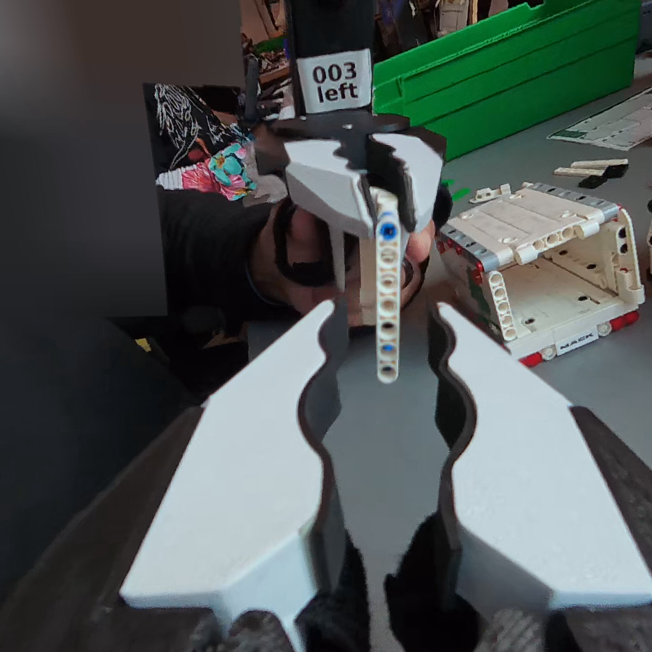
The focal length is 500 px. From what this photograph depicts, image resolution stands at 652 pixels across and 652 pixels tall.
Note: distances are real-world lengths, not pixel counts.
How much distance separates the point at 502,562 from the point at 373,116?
0.27 metres

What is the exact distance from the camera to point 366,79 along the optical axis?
0.28 metres

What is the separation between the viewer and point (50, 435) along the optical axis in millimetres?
275

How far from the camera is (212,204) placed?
1.399 feet

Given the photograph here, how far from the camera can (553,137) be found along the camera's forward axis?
516 mm

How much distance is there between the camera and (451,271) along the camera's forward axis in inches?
12.03

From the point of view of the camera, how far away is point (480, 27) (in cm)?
68.5

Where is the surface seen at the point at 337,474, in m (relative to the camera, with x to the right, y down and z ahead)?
(0.008, 0.075, 0.247)

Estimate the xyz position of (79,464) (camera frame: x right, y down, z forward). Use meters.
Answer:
(-0.127, 0.074, 0.280)

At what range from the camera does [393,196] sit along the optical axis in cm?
18.1

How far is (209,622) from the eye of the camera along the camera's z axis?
6.2 cm

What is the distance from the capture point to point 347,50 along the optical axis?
0.27 metres

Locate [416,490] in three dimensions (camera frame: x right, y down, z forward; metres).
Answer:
(0.043, 0.075, 0.218)
